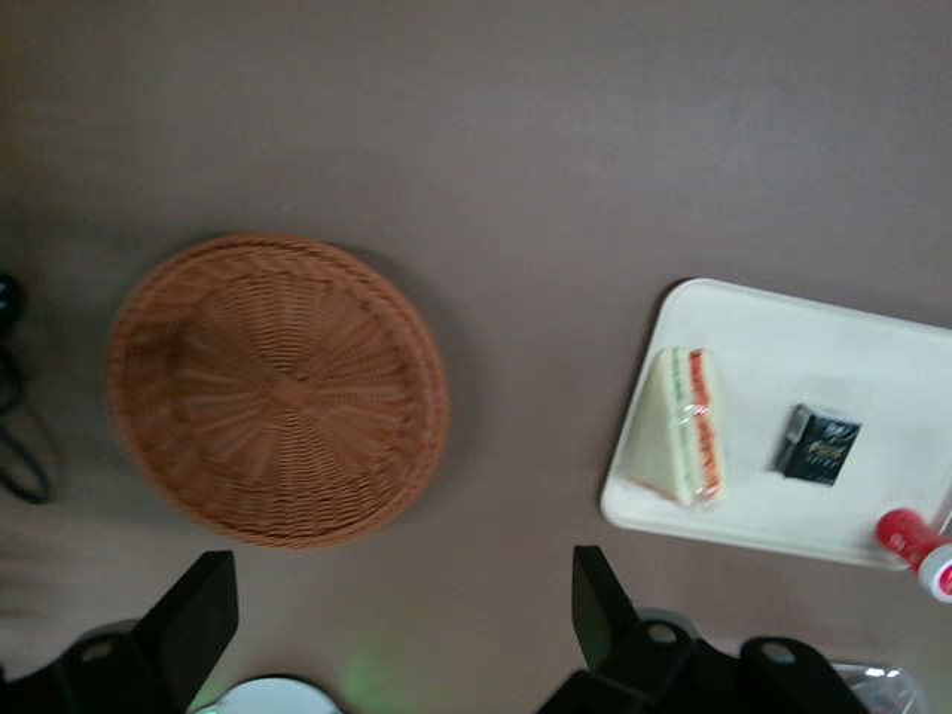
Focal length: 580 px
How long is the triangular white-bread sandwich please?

0.142 m

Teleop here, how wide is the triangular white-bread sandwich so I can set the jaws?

0.086 m

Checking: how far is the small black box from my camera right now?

0.550 m

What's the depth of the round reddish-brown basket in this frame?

0.538 m

